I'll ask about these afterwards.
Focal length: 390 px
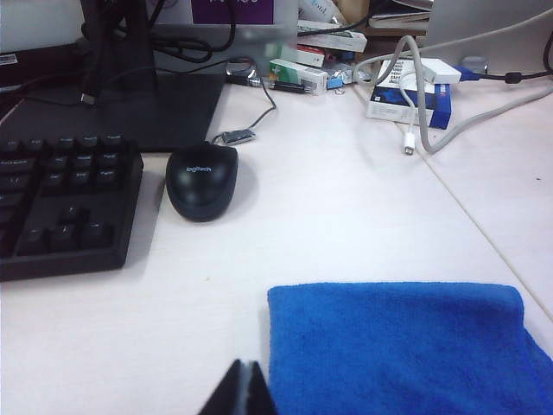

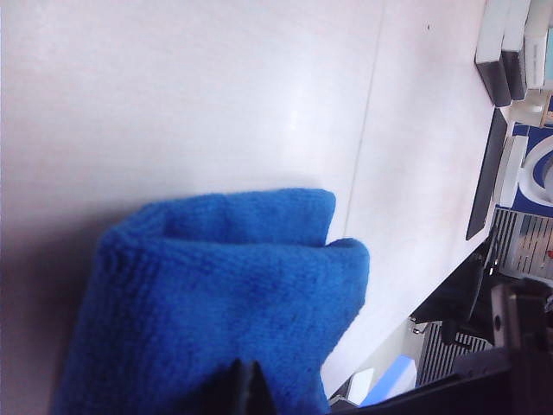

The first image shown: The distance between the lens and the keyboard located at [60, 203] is 0.298m.
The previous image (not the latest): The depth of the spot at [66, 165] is 0.319m.
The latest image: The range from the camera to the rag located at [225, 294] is 0.109m.
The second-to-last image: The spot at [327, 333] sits 0.223m from the camera.
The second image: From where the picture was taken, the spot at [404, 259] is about 0.415m away.
